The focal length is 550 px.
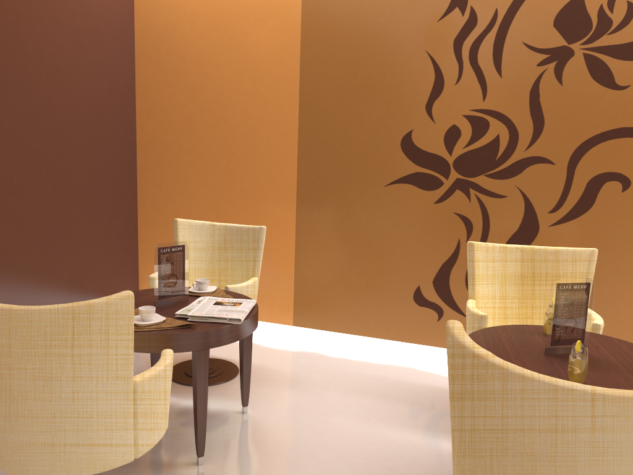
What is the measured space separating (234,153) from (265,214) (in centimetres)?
56

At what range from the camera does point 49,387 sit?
1.82 m

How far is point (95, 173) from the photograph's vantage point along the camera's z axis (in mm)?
4344

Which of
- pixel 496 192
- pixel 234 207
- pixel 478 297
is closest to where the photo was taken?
pixel 478 297

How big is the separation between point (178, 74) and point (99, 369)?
3266mm

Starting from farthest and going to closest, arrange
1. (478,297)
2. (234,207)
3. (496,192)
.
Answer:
(234,207) → (496,192) → (478,297)

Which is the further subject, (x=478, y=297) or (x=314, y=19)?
(x=314, y=19)

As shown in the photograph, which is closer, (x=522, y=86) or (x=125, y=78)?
(x=522, y=86)

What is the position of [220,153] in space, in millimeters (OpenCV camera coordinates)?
(-792, -695, 4516)

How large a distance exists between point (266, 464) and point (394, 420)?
85 cm

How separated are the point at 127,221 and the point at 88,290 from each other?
699mm

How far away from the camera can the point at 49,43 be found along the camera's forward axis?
3808 millimetres

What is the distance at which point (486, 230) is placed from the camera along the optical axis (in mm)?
3873

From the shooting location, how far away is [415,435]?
3.00 metres

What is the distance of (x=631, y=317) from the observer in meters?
3.63

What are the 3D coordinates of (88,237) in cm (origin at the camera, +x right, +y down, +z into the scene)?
(-180, 0, 432)

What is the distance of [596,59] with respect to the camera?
3.50 metres

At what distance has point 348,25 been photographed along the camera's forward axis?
13.2ft

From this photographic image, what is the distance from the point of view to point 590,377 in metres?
2.12

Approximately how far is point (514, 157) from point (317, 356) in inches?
78.8

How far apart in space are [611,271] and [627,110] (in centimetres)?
105

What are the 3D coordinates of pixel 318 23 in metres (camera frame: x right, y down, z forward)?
(0.01, -1.60, 4.10)

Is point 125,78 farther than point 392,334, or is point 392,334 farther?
point 125,78
